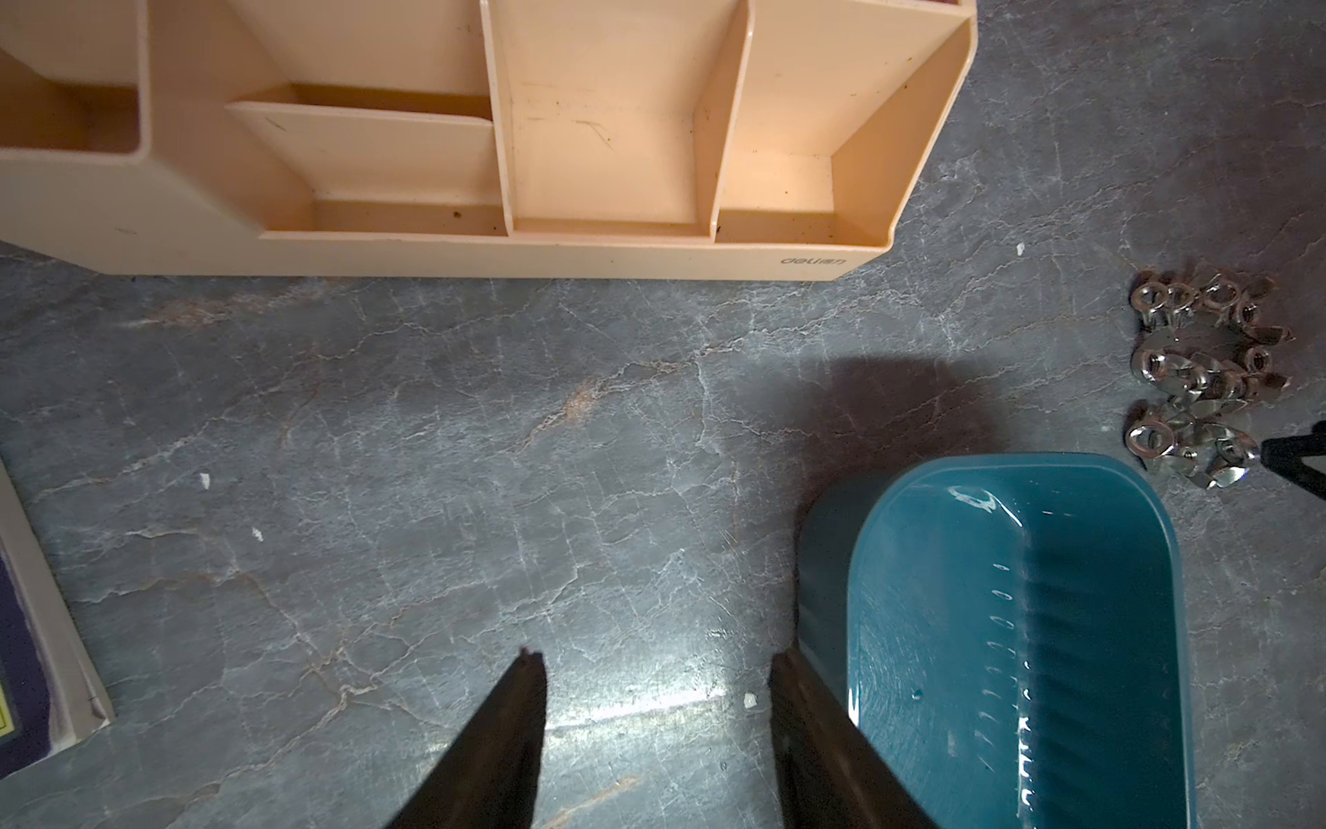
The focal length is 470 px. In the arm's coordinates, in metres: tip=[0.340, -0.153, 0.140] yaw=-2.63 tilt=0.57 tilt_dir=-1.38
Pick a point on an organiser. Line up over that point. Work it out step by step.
Organiser: at (688, 139)
Going straight down, the gripper lands at: (604, 543)
Error right in the image ≈ 0.033 m
Error up in the image ≈ 0.166 m
Image right, in the arm's axes = (cos(yaw), sin(yaw)) = (cos(-2.63), sin(-2.63)) = (-0.872, -0.490)
Image up, in the arm's axes = (-sin(yaw), cos(yaw)) = (0.490, -0.872)
Move = error right · image right + error up · image up = 0.033 · (-0.872, -0.490) + 0.166 · (0.490, -0.872) = (0.053, -0.161) m
New position = tip + move = (0.340, -0.153) + (0.053, -0.161) = (0.393, -0.314) m
Length of the move = √(0.053² + (-0.161)²) = 0.169 m
Lined up already (within 0.02 m)? 0.169 ≥ 0.02, so no
